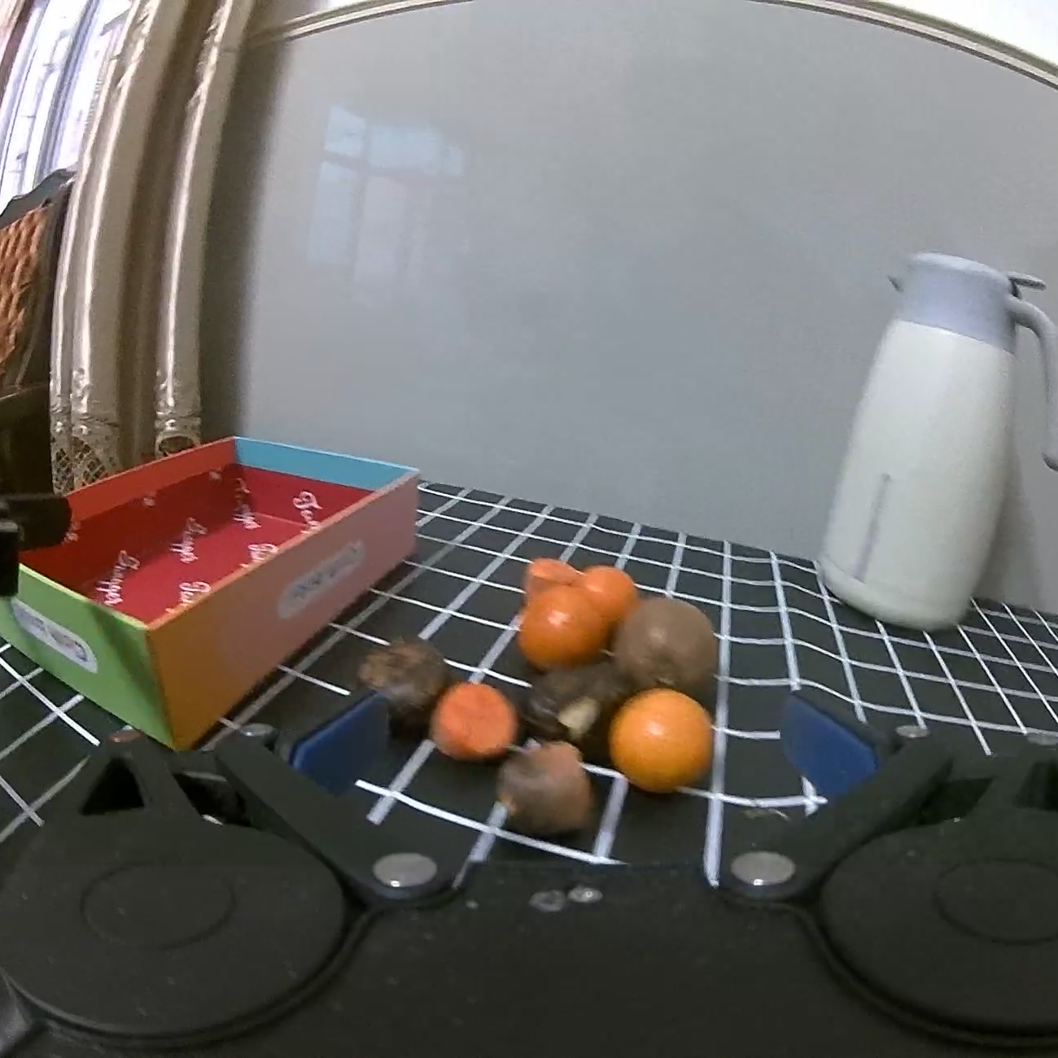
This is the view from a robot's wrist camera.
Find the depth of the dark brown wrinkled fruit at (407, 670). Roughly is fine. ~24 cm
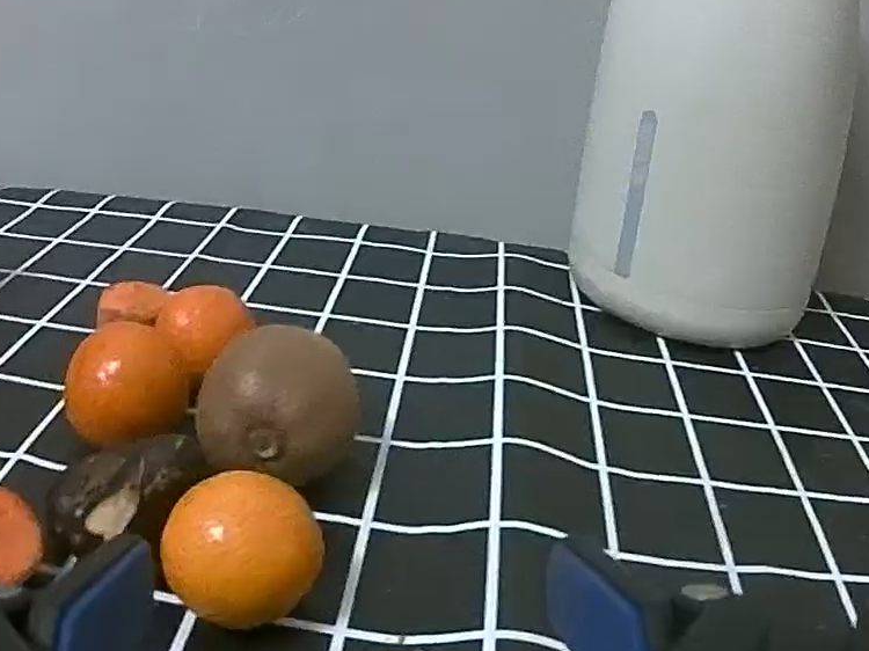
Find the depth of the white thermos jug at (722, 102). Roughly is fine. ~34 cm
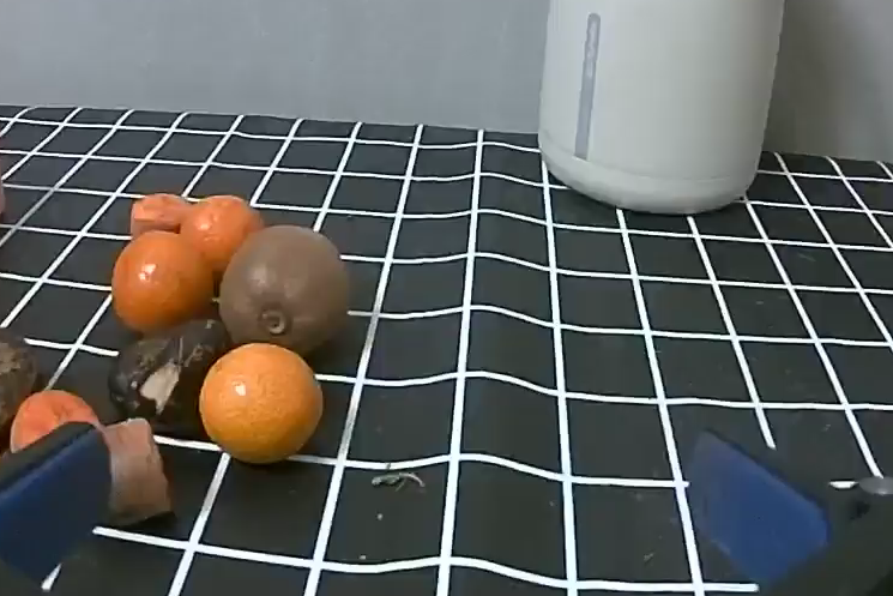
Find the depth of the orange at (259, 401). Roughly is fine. ~28 cm
